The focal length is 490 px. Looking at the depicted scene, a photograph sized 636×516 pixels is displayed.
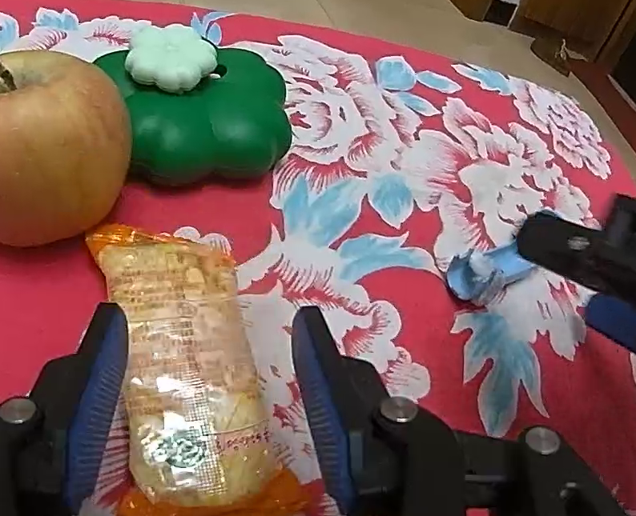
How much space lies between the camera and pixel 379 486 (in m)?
0.07

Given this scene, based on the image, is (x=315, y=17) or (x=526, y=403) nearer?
(x=526, y=403)

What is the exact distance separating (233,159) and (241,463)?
119 mm

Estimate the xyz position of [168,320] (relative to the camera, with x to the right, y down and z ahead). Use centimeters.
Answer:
(-4.4, 1.9, 14.3)

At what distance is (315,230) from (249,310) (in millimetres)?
50

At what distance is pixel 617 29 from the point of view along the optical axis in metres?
2.19

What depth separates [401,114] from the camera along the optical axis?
279mm

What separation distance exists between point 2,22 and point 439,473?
30.4 centimetres

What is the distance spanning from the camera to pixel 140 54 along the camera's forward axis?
17.7 centimetres

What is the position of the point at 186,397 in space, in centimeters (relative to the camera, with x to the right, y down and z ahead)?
(-3.5, 4.0, 13.2)

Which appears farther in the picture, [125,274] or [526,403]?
[526,403]

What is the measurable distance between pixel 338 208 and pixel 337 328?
5.9 centimetres

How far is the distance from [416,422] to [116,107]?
12.6 cm

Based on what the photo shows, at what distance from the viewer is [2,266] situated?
5.76 inches

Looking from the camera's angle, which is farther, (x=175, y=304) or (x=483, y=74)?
(x=483, y=74)

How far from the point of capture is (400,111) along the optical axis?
0.28 metres

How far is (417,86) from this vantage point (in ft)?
1.01

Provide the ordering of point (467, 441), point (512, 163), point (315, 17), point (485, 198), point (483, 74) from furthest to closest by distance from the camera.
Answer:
point (315, 17) → point (483, 74) → point (512, 163) → point (485, 198) → point (467, 441)

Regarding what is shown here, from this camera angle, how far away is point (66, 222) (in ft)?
0.46

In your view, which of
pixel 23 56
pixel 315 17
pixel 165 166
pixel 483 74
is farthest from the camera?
pixel 315 17

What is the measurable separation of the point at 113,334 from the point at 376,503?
68 mm

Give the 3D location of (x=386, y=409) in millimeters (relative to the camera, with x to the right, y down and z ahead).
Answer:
(13, 27, 85)

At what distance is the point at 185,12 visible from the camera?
0.28 meters
